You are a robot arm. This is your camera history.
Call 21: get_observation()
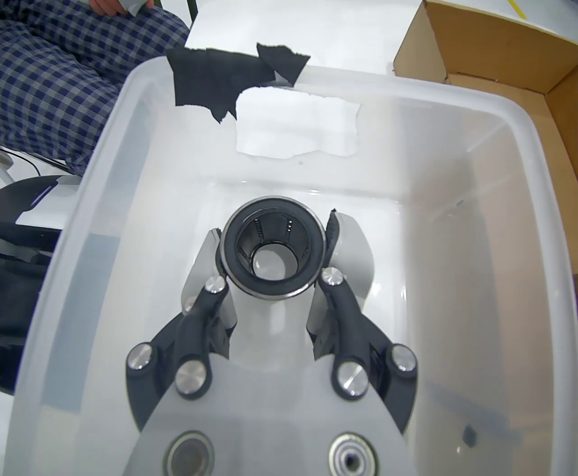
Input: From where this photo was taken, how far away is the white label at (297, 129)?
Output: Looks like 0.128 meters.
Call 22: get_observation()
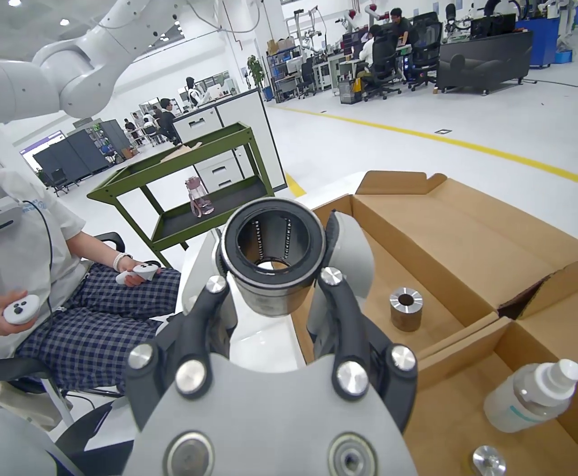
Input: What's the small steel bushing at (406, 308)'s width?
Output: 0.037 meters wide.
